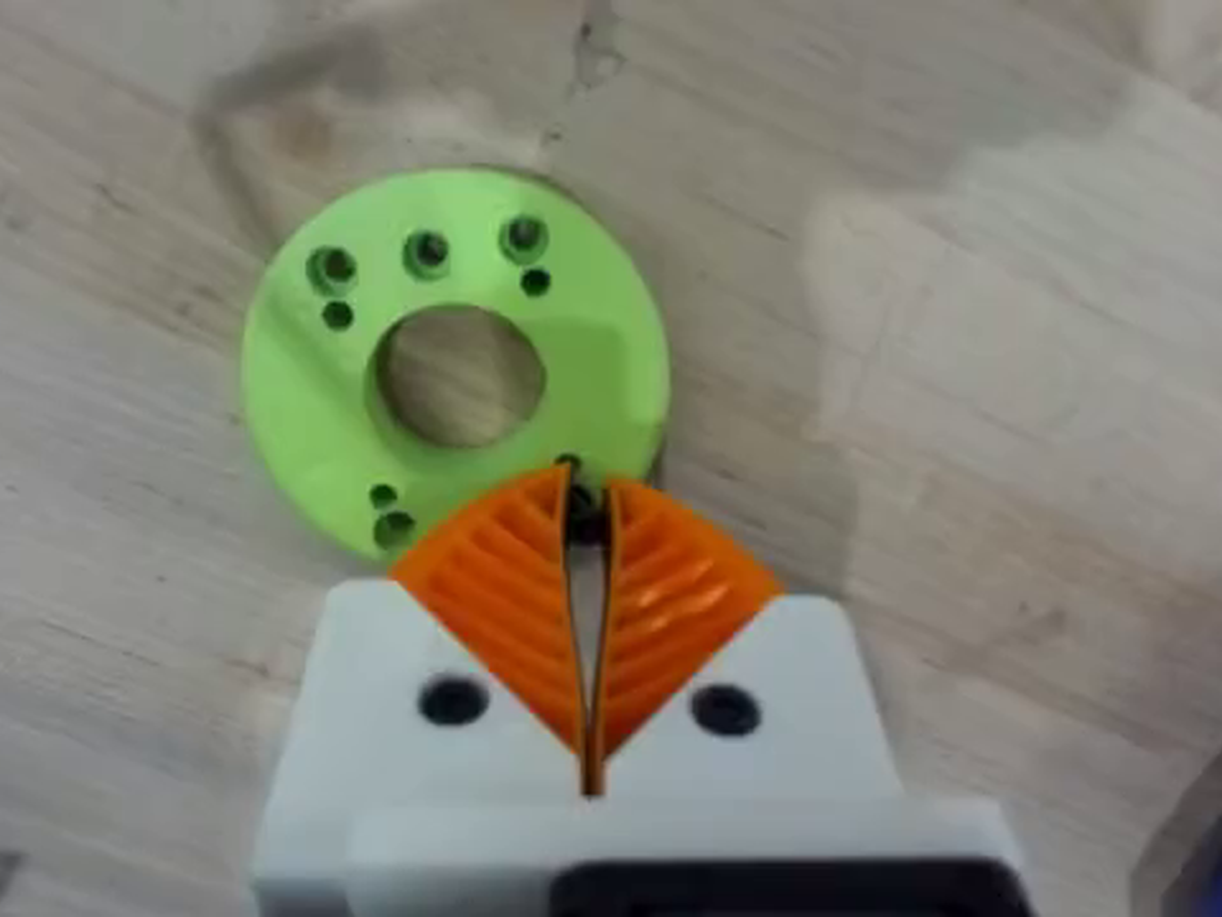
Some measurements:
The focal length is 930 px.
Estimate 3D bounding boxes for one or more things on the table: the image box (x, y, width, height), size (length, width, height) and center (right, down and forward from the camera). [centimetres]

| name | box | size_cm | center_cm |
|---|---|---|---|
| green ring disc | [242, 168, 428, 392] | [8.4, 7.1, 2.0] | [-3.4, -2.3, 19.3] |

